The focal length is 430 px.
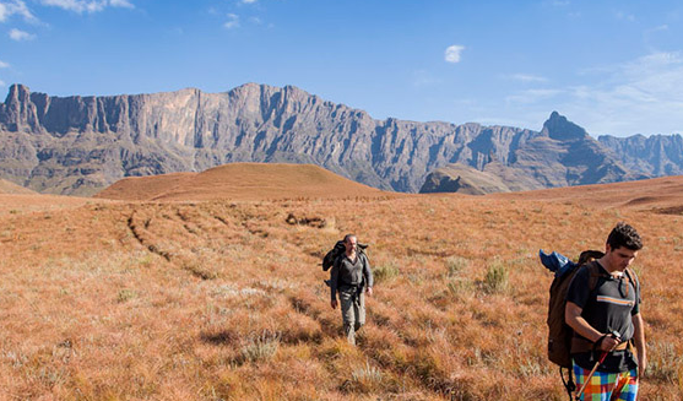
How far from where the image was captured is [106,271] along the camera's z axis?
17.2m

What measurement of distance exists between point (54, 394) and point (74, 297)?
7.38m

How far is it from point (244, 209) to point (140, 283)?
2188 centimetres

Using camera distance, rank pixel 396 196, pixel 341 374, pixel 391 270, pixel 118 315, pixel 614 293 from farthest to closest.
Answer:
pixel 396 196
pixel 391 270
pixel 118 315
pixel 341 374
pixel 614 293

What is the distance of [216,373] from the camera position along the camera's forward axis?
697 cm

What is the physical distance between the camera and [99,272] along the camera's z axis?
1684 cm

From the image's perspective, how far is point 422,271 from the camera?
44.8ft

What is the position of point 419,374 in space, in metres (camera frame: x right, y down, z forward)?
(1.29, 2.78, 6.64)

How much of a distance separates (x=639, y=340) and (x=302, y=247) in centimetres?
1713

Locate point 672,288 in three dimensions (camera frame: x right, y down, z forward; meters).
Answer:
(8.38, 2.25, 9.92)

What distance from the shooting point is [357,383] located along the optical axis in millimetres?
6438

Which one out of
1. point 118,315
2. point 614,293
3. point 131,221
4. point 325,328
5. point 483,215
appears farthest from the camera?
point 131,221

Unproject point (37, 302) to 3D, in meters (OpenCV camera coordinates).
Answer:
(-8.19, 2.82, 12.54)

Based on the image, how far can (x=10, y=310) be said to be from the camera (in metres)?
11.7

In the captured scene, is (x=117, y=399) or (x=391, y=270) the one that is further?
(x=391, y=270)

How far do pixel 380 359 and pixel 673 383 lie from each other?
4327 mm

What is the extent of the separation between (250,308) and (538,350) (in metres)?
6.81

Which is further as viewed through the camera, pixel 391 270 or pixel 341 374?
pixel 391 270

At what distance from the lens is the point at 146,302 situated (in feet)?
39.9

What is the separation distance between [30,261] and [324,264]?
676 inches

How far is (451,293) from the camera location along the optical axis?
1053 centimetres

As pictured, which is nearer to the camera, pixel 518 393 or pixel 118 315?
pixel 518 393

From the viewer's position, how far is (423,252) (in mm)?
17514
